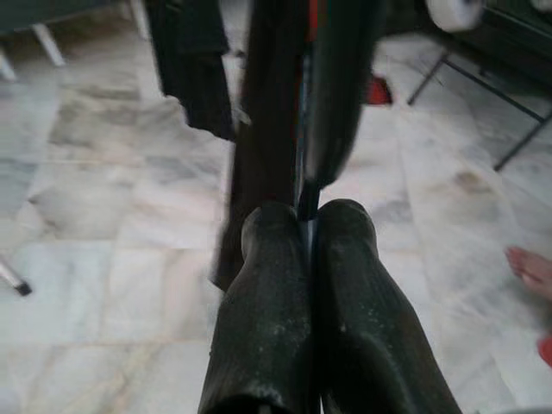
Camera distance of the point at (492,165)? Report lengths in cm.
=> 112.7 cm or so.
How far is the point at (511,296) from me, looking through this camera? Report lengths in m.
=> 0.879 m, roughly.
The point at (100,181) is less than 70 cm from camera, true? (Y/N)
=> N
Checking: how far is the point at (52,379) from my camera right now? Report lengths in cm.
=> Maybe 75.1 cm.
